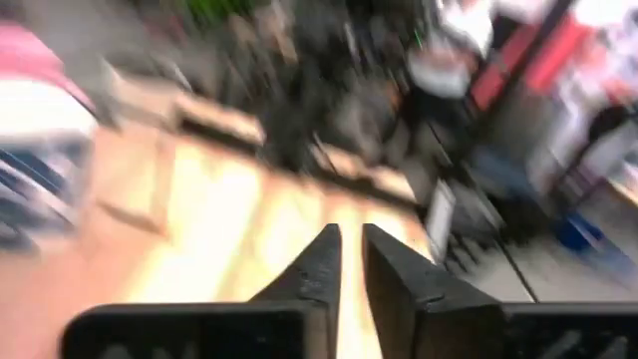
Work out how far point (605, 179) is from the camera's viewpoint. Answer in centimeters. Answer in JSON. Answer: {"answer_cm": 238.0}
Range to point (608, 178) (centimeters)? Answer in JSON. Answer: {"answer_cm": 237.5}
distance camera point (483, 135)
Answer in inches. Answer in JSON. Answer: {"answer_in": 27.5}
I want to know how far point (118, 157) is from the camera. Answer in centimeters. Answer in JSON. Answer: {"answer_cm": 64.3}
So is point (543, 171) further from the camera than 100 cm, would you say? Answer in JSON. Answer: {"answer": true}
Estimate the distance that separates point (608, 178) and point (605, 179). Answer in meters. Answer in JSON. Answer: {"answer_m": 0.024}
